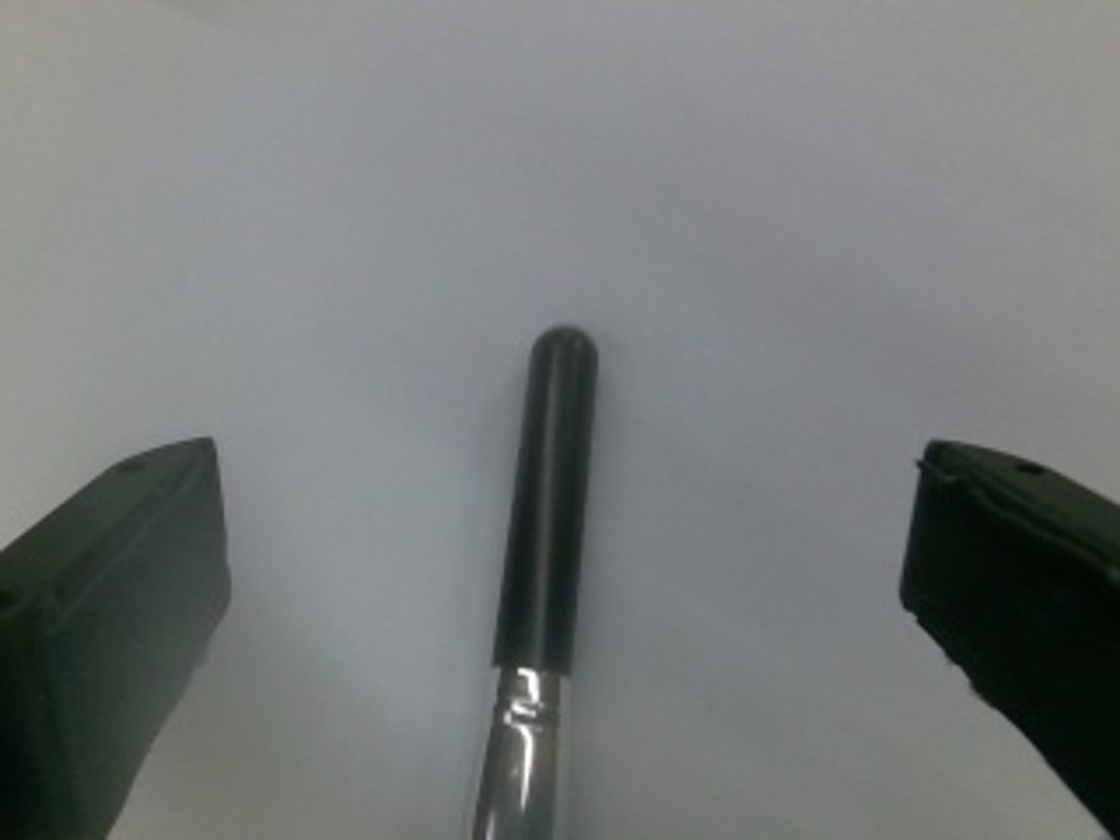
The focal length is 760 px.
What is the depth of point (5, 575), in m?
0.065
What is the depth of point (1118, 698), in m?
0.066
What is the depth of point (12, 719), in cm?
6.1
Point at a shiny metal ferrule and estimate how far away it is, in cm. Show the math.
Pixel: (519, 796)
Edge pixels: (489, 753), (559, 755)
Apparent size = sqrt((559 - 489)**2 + (755 - 753)**2) = 70 px
Actual size ~ 1.4 cm
Depth = focal length * actual size / apparent size = 760 * 1.4 / 70 = 15.2 cm
